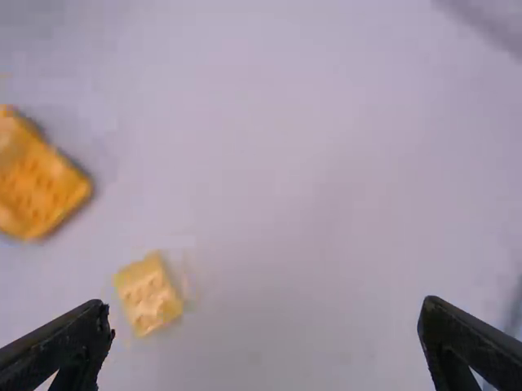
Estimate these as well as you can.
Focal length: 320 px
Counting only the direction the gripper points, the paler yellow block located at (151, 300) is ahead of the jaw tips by 7.9 cm.
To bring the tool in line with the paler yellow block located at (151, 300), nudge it left.
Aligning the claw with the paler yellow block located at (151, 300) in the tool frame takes 6.9 cm to the left and 7.0 cm down.
